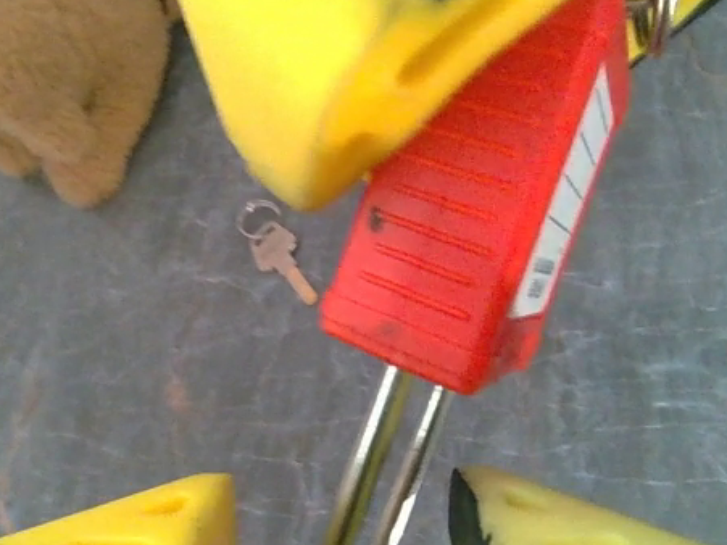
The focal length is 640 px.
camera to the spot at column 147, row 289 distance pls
around 33.7 centimetres
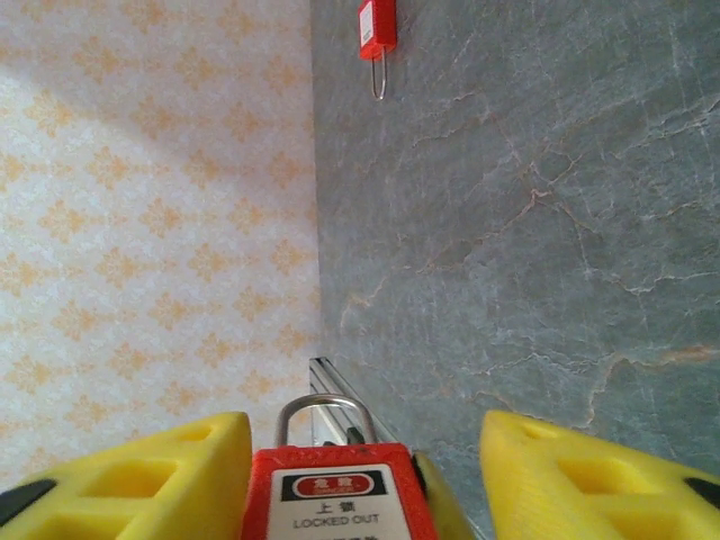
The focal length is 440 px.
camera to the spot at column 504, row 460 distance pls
around 7.7 centimetres
